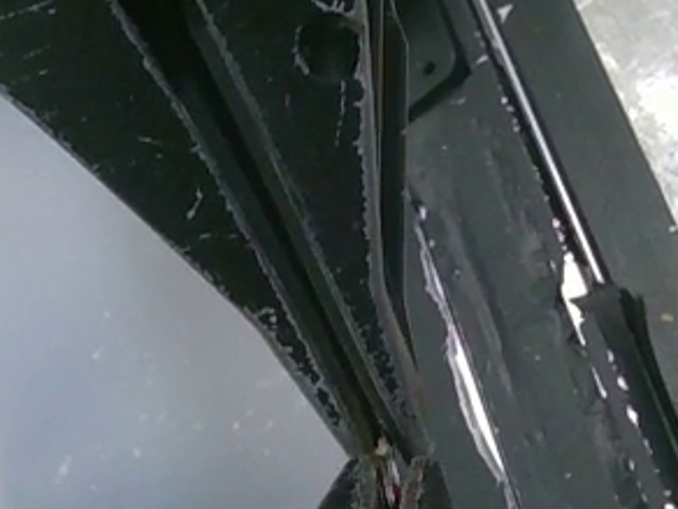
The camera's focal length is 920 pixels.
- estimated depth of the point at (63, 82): 0.107 m
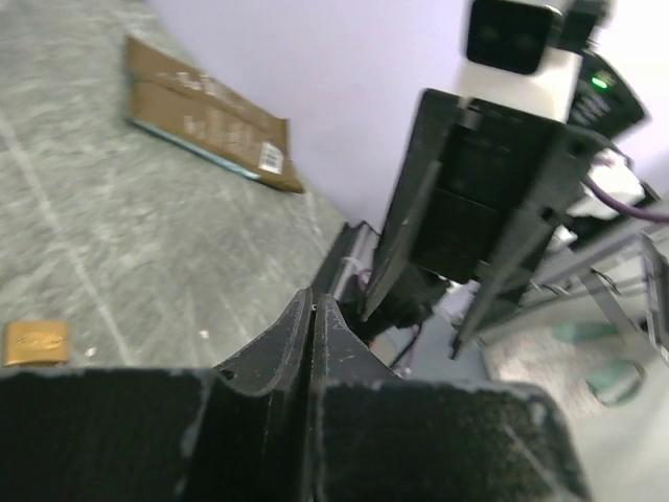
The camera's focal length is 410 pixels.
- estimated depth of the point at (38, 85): 0.430 m
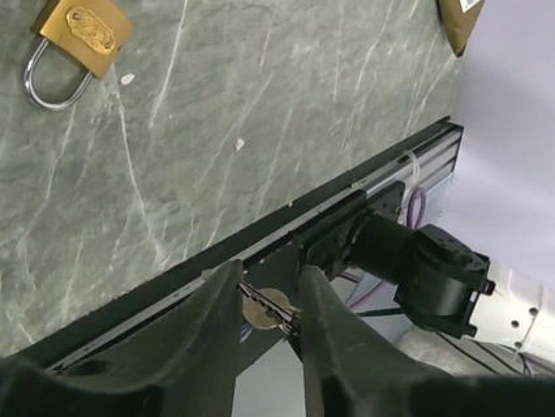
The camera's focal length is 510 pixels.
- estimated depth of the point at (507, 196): 0.726 m
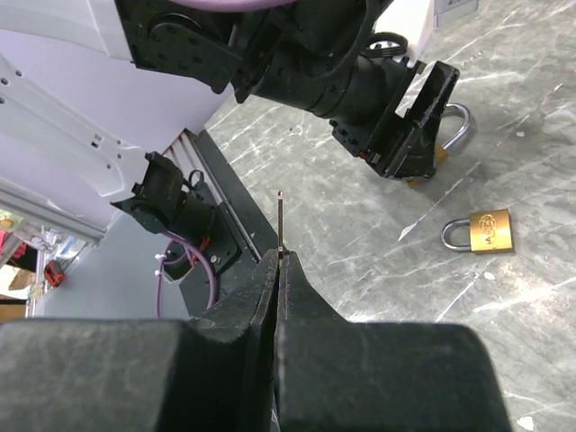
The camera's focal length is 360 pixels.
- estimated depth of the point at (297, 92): 0.258 m
